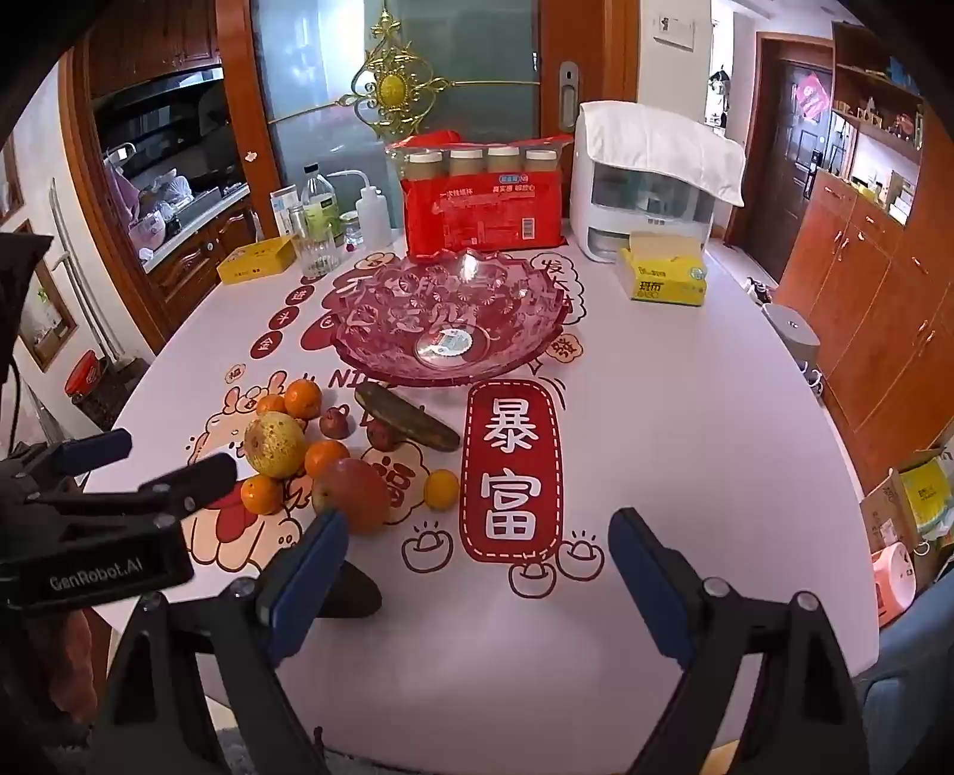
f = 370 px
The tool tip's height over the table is 17.8 cm.
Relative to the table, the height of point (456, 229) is 5.7 cm.
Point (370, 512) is 3.7 cm above the table.
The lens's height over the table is 30.2 cm.
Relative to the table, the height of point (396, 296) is 3.6 cm.
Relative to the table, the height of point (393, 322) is 1.8 cm.
